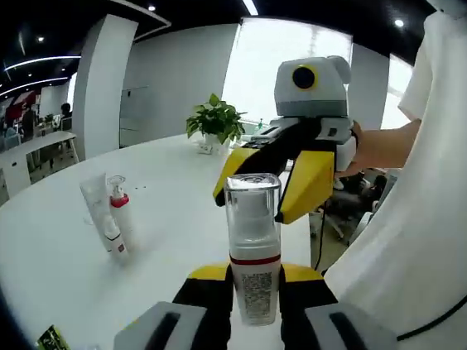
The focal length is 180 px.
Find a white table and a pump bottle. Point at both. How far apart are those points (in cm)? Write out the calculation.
White table: at (170, 221), depth ≈ 43.1 cm
Pump bottle: at (253, 254), depth ≈ 8.6 cm
Difference across the image ≈ 23.6 cm
Depth difference = 43.1 - 8.6 = 34.5 cm
Total distance = √(difference across the image² + depth difference²) = √(23.6² + 34.5²) = 41.8 cm
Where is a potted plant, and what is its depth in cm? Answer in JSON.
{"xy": [216, 121], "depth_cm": 97.6}
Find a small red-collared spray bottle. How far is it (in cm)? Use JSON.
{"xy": [119, 217], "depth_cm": 26.6}
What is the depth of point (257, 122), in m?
2.350
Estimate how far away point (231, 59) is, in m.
2.088
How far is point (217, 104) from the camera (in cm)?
106.6
